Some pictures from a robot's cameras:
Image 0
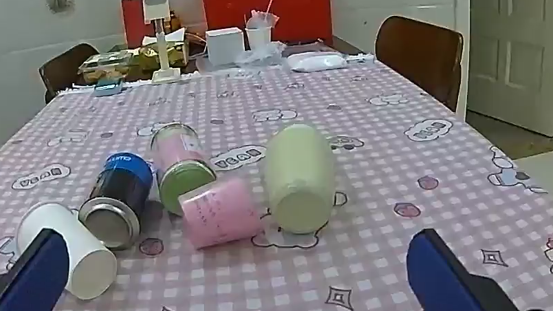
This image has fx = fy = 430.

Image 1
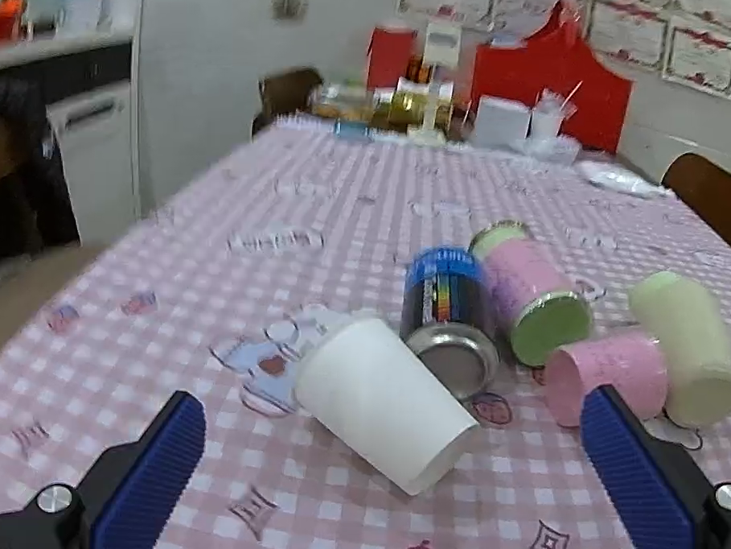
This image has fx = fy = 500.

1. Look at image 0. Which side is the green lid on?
left
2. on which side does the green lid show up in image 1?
right
